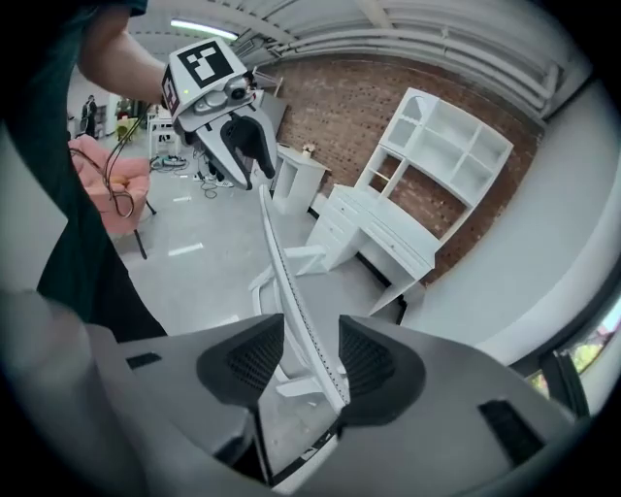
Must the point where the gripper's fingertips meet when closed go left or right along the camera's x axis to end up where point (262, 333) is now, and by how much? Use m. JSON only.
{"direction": "left", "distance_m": 0.023}

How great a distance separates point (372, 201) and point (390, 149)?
515 mm

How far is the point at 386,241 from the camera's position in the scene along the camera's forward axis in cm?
100.6

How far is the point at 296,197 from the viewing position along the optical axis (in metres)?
1.816

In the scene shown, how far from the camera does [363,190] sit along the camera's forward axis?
1512 mm

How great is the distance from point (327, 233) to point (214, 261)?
3.327 feet

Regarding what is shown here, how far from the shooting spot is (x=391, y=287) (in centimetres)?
146.3

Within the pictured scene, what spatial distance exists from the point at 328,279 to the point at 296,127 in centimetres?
246.6

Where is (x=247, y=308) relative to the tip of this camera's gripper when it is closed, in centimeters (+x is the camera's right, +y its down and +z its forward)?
(-43.2, 38.9, 79.0)

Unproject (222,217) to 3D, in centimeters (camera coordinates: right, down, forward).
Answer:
(-95.6, -27.5, 139.4)

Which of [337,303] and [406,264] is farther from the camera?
[337,303]

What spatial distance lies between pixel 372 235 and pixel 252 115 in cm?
108.6

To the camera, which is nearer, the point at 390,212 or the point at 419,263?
the point at 419,263

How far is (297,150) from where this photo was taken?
2.137 metres

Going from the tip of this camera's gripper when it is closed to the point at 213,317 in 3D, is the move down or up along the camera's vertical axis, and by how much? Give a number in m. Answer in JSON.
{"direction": "down", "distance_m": 0.414}

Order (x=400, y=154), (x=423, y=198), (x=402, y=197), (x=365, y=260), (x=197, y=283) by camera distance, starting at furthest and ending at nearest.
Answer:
(x=365, y=260) → (x=402, y=197) → (x=423, y=198) → (x=400, y=154) → (x=197, y=283)

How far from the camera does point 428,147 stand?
101.0 centimetres

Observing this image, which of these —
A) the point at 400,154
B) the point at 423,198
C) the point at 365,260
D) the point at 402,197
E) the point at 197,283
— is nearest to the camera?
the point at 197,283

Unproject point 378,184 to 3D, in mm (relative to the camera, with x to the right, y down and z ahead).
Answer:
(762, -671, 1504)

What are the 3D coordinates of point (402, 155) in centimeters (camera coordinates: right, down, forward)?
(79.4, -77.6, 104.3)

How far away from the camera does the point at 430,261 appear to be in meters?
0.854

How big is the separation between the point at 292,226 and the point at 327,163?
3.407ft

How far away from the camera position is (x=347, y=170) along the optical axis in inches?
68.45

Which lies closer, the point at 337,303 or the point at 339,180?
the point at 337,303

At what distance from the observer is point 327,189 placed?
2011 mm

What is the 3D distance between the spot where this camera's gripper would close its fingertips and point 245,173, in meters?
0.172

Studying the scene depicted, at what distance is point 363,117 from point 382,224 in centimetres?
145.9
